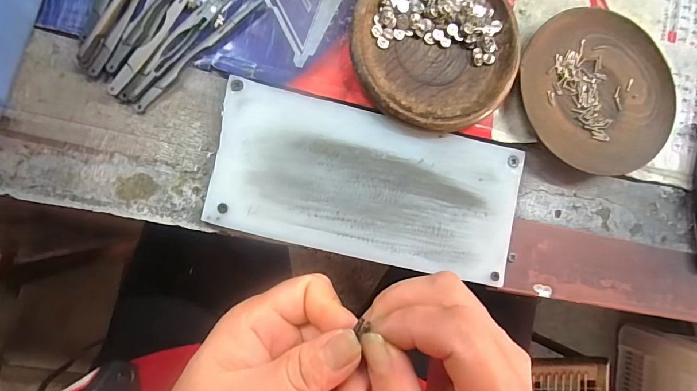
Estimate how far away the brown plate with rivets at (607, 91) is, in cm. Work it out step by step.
Edge pixels: (597, 8), (597, 175)
True span: about 11.9 cm
Span in the image = 175 - 8 = 167 px
Focal length: about 390 px
Depth = focal length * true span / span in the image = 390 * 11.9 / 167 = 27.8 cm
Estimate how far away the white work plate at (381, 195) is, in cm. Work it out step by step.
Edge pixels: (216, 149), (513, 218)
True span: about 19.7 cm
Span in the image = sqrt((513 - 216)^2 + (218 - 149)^2) = 305 px
Depth = focal length * true span / span in the image = 390 * 19.7 / 305 = 25.2 cm
